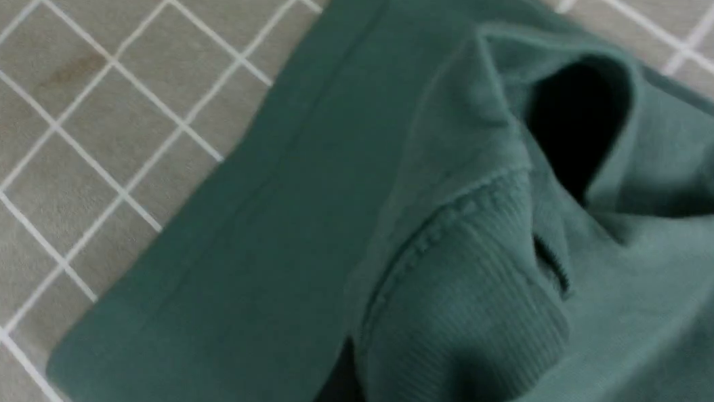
**Report the point-to-point distance between the spot at pixel (160, 273) and the spot at pixel (668, 43).
a. 114 mm
b. 52 mm
c. 246 mm
d. 532 mm**
c.

**At what distance from the camera does the spot at pixel (118, 34) appear?
a. 154 mm
b. 329 mm**
b.

**what is distance of the spot at pixel (673, 8) to the camera
a. 271 mm
b. 439 mm
c. 710 mm
d. 1151 mm**
a.

**Tell me the distance from the viewpoint to the spot at pixel (143, 300).
a. 278 mm
b. 150 mm
c. 81 mm**
a.

